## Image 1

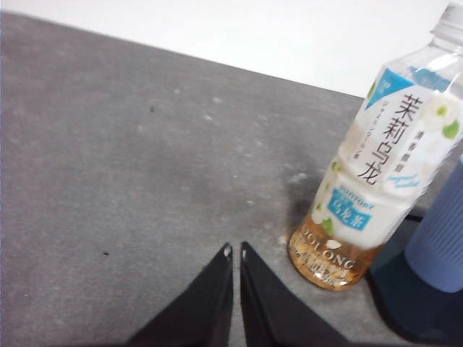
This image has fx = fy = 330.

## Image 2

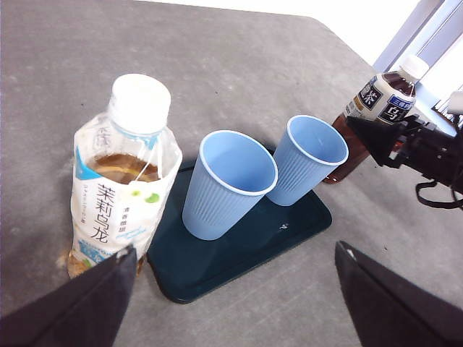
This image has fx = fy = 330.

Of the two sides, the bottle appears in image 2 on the left.
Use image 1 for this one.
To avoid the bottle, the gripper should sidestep left.
